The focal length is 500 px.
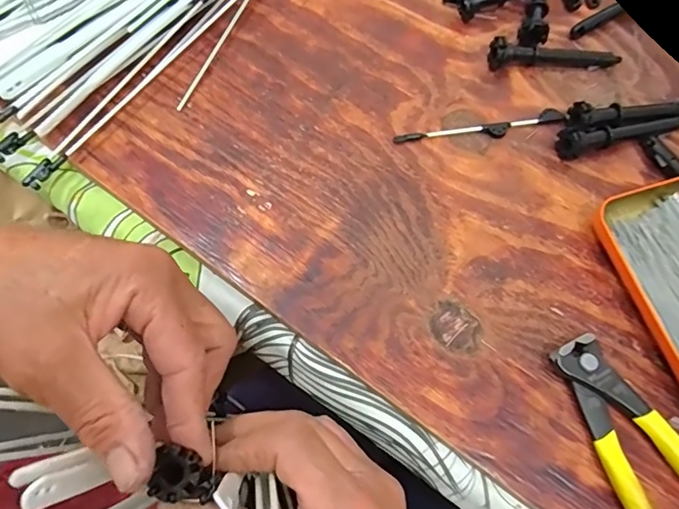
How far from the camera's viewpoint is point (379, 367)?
28.7 cm

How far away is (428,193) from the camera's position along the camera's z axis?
329 mm

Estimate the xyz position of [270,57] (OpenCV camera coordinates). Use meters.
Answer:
(-0.050, -0.144, 0.365)

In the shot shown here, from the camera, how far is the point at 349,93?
35.7cm

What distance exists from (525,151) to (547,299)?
0.343ft

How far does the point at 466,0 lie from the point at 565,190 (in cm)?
16.1

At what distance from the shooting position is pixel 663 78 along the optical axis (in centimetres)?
37.4

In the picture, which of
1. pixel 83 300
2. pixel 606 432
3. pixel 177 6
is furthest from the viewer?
pixel 177 6

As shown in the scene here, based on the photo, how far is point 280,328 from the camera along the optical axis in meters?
0.308

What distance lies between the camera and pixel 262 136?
341 millimetres

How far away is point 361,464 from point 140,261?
13.1 cm

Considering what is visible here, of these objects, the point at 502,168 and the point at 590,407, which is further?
the point at 502,168

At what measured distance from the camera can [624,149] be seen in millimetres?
347

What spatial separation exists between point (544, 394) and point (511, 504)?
0.063 m

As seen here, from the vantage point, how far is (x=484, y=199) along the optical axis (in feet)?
1.079

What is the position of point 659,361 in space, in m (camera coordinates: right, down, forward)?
(0.189, 0.063, 0.295)

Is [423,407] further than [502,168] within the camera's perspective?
No

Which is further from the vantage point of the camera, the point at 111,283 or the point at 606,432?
the point at 606,432

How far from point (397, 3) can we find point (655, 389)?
1.061ft

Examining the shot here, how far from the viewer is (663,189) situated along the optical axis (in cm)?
32.5

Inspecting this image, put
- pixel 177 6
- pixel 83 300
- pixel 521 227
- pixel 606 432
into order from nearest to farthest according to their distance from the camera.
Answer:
1. pixel 83 300
2. pixel 606 432
3. pixel 521 227
4. pixel 177 6

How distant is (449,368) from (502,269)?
0.235 ft

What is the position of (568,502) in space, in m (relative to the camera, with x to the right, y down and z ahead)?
(0.121, 0.132, 0.266)
